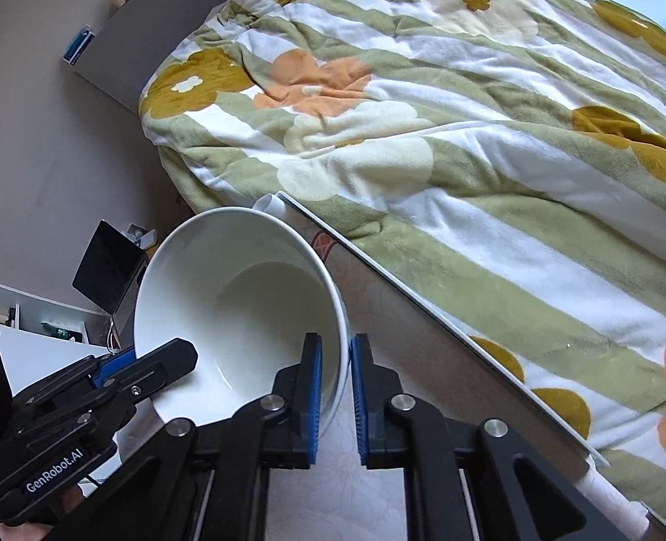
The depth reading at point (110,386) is 3.9in.
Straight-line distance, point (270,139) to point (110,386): 18.9in.
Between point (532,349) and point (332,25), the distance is 29.0in.
